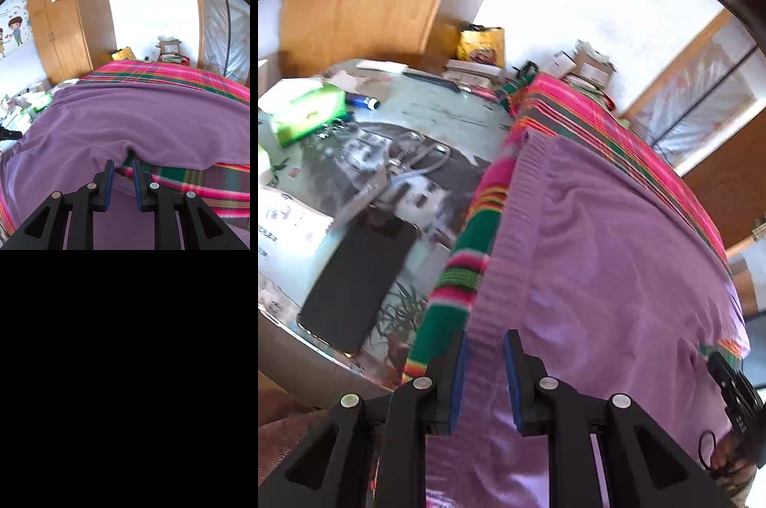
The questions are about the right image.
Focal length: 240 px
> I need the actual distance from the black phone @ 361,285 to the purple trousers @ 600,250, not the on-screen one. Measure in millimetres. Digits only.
233
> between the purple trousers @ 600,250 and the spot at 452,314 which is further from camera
purple trousers @ 600,250
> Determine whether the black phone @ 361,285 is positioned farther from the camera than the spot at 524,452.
yes
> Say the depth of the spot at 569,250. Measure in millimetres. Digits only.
174
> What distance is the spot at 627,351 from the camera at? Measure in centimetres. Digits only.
16.5
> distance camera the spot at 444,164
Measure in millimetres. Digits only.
334
